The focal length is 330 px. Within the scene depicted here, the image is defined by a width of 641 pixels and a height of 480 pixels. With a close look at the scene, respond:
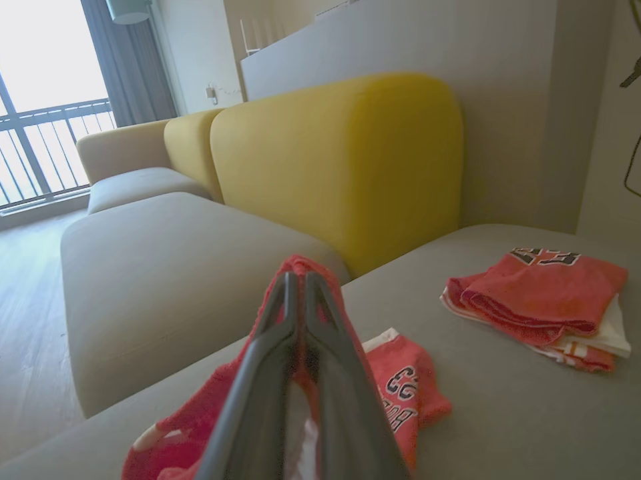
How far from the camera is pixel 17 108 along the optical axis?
92.50 inches

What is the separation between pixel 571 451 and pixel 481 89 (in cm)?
62.1

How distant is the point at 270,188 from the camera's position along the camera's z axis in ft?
3.237

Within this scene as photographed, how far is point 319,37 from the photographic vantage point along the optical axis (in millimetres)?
1027

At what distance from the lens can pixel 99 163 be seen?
6.887 ft

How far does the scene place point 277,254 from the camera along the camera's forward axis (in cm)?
70.6

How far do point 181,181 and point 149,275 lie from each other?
3.344 feet

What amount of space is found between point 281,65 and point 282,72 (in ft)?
0.089

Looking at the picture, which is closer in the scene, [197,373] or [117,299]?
[197,373]

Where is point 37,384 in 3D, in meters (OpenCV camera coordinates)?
(-0.804, 0.415, 0.867)

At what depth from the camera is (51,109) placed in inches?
96.92

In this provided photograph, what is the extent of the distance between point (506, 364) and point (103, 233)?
1.082 meters

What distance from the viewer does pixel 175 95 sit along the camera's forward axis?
8.732 ft

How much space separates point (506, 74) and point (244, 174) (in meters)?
0.805

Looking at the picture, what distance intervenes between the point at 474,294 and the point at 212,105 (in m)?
2.021

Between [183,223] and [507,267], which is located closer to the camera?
[507,267]

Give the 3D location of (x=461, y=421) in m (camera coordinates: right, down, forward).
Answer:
(0.119, 0.155, 0.289)

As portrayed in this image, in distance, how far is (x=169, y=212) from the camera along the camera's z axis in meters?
1.089

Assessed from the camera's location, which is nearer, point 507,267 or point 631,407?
point 631,407

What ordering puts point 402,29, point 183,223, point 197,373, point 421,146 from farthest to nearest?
point 183,223 → point 402,29 → point 421,146 → point 197,373

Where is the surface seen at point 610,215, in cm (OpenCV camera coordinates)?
(58.6, -4.9, 68.3)

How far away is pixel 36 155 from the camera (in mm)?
2491

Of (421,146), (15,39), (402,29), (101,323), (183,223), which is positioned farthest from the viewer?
(15,39)
